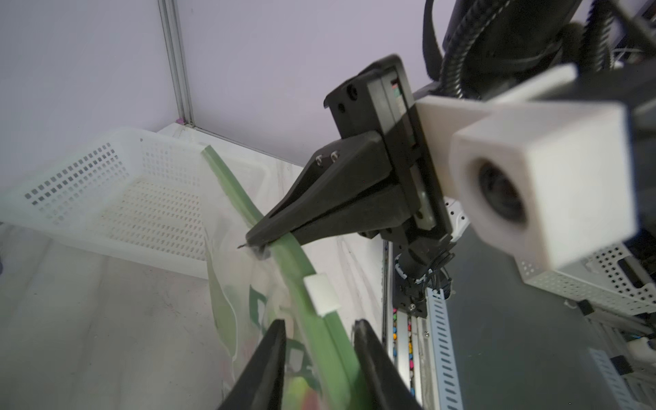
Pointing the TCP at the white slider @ (320, 293) means moving it in the image up.
With respect to the gripper tips, the lateral displacement of the white slider @ (320, 293) is 1 mm to the left.
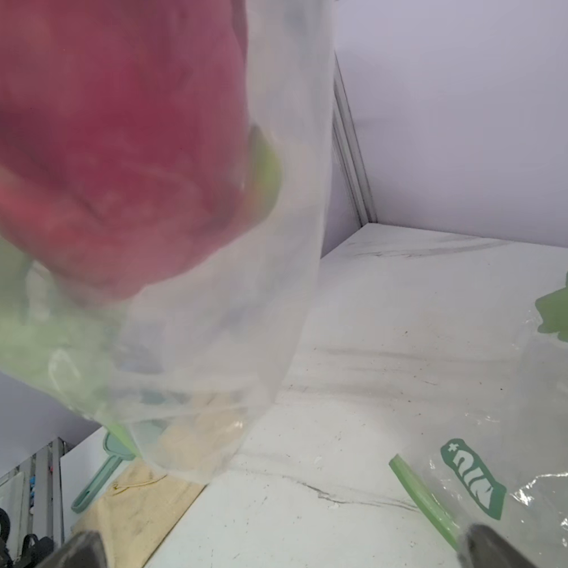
Pointing the TCP at the bag @ (564, 565) means moving it in the image down.
With respect to the gripper tips, the lateral displacement of the bag @ (564, 565) is 160 mm to the right.
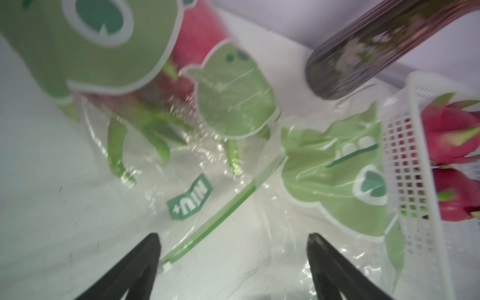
Pointing the TCP at the vase @ (363, 57) means moving it in the image up.
With respect to the gripper tips, the lateral displacement of the vase @ (363, 57) is 189 mm to the right.
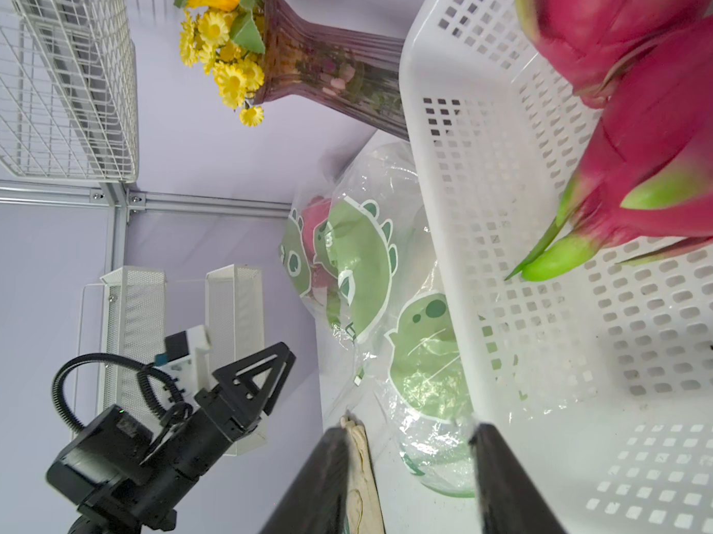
With respect to the gripper tips, the lateral displacement of the basket @ (667, 373) is 167 mm to the right.
